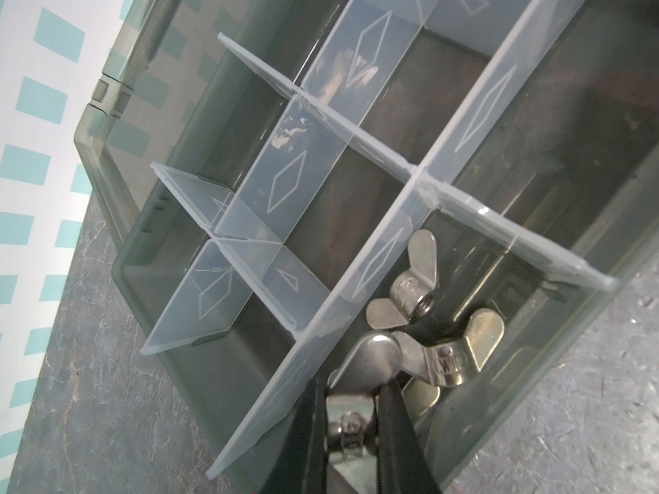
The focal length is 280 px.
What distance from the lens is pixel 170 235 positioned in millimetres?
198

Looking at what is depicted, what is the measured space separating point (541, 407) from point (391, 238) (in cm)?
9.8

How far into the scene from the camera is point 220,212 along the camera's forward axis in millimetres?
162

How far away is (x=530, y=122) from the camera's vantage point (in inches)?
4.86

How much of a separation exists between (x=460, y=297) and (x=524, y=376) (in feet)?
0.177

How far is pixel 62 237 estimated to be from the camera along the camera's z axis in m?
0.336

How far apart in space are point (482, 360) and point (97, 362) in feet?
1.076

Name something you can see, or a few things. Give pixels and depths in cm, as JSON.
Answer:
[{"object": "metal wing nuts", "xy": [417, 274], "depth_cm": 12.8}, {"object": "wing nut", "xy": [372, 353], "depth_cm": 8.5}]

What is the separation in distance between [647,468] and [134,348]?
32.8 cm

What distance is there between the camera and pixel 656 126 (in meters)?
0.102

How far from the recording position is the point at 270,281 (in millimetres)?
131

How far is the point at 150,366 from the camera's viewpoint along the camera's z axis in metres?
0.243

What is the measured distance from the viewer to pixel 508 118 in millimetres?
128

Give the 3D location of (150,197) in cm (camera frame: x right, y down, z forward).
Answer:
(-10.7, -2.8, 17.6)

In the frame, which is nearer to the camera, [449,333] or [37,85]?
[449,333]

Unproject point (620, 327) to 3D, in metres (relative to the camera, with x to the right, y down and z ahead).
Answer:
(0.121, 0.031, 0.105)

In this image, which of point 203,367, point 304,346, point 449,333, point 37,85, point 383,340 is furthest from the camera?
point 37,85

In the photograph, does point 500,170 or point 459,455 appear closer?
point 459,455
